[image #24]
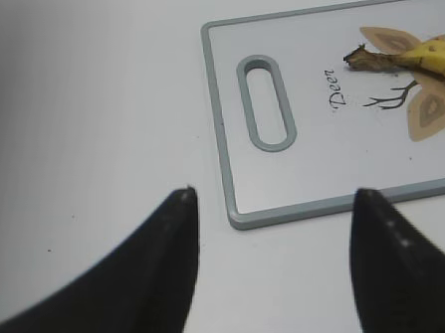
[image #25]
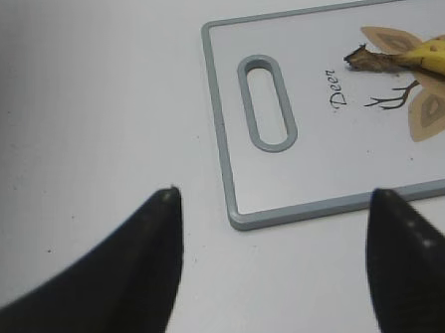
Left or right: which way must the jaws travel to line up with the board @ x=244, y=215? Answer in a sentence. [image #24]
With respect to the fingers, the board @ x=244, y=215 is located on the left.
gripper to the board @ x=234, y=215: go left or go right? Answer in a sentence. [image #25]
In the photo, the board @ x=234, y=215 is found to the left of the gripper.
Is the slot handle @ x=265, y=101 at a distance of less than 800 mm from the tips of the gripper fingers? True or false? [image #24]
true
